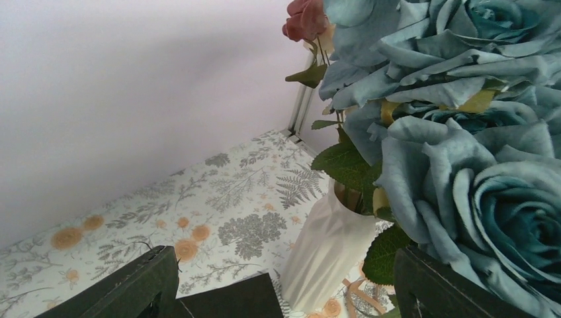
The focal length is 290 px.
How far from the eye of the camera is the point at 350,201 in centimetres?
30.5

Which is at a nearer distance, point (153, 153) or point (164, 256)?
point (164, 256)

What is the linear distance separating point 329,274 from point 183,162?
1.236 ft

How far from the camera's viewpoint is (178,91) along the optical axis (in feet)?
1.56

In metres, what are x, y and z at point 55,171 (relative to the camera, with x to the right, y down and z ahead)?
(-0.322, 0.020, 0.404)

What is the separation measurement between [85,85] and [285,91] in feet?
1.41

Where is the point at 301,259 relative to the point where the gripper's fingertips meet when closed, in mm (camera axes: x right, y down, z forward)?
(24, 97, 276)

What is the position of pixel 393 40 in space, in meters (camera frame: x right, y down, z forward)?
(0.055, -0.057, 0.139)

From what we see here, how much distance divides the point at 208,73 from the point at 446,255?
0.48 m

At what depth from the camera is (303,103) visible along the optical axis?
0.75 meters

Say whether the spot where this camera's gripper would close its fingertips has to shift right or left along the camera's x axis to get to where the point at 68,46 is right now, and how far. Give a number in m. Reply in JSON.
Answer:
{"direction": "left", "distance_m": 0.247}

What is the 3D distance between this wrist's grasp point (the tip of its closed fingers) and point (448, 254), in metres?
0.06

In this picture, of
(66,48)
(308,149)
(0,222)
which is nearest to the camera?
(66,48)

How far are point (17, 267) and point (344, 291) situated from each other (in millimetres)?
488

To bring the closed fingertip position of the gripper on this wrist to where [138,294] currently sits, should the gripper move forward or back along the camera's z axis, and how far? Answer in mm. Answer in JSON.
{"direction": "back", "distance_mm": 25}

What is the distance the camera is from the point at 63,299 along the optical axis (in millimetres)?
384

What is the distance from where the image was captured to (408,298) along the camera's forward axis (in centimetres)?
8.5

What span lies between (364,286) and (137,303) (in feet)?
1.62

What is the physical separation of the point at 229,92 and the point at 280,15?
175 mm

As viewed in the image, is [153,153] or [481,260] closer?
[481,260]

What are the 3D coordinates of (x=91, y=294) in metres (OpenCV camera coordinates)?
(-0.041, 0.029, 0.061)

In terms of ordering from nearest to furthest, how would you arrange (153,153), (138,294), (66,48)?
(138,294) → (66,48) → (153,153)

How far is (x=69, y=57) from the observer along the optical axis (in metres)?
0.33

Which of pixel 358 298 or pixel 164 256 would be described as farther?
pixel 358 298

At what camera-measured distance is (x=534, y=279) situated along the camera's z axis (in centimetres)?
9.8

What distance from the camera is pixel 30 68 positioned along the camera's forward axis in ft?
1.03

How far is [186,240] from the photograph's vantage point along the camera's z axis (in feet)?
1.59
